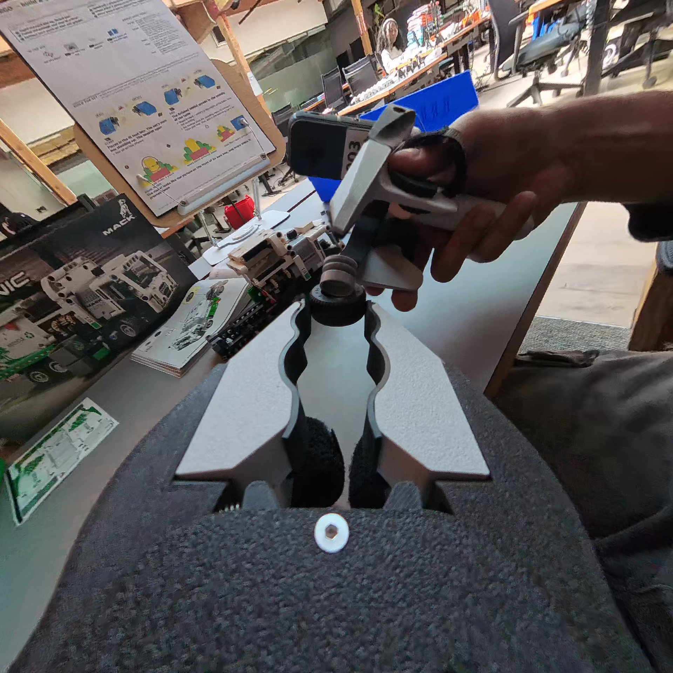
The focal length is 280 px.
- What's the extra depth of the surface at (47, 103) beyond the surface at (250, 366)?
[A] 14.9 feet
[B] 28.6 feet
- A
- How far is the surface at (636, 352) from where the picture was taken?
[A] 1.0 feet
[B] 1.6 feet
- A
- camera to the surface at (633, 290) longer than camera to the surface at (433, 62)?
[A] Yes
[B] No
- B
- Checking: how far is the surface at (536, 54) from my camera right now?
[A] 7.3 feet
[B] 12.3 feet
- A
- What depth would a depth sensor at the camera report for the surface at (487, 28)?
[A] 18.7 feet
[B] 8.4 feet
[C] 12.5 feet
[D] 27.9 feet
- C
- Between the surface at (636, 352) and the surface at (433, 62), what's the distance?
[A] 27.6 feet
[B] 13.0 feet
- B
